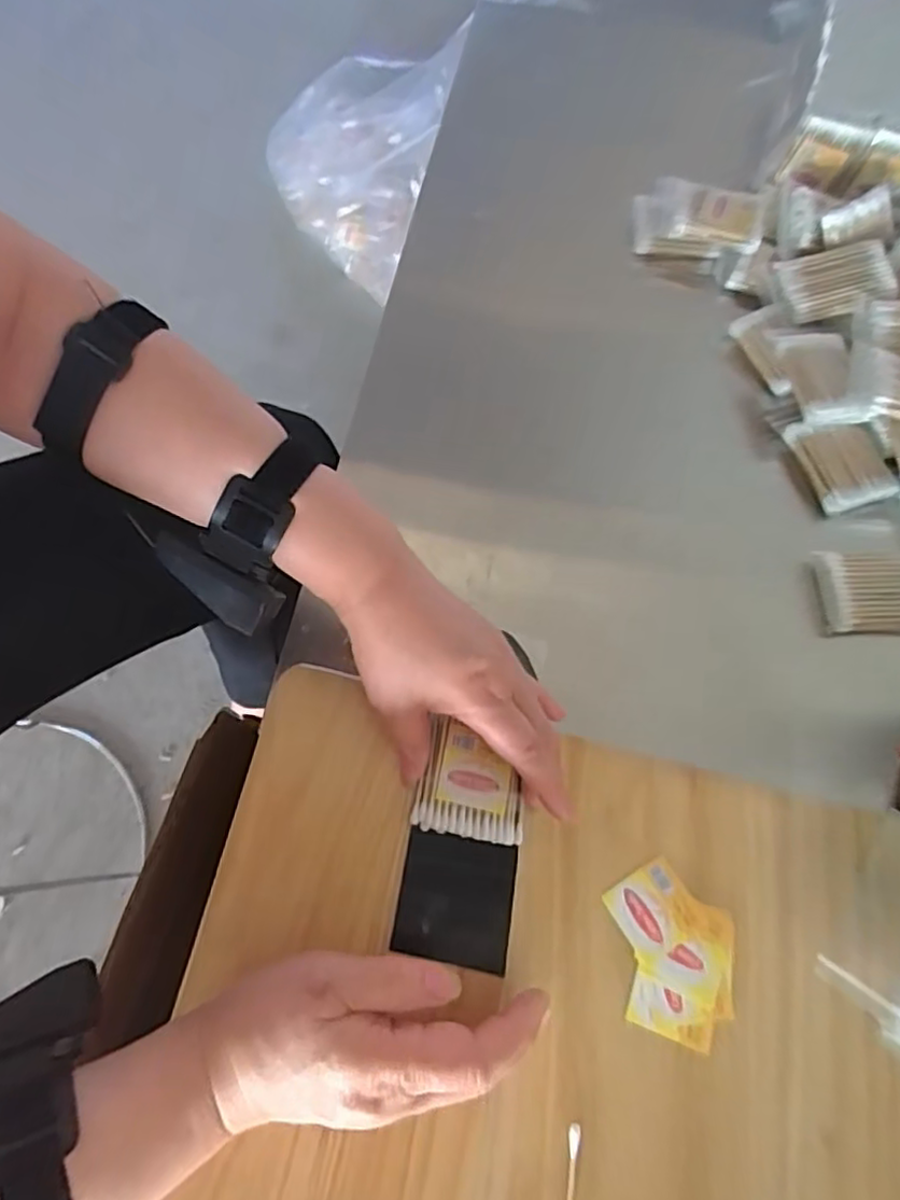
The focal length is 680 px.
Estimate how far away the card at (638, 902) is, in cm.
36.9
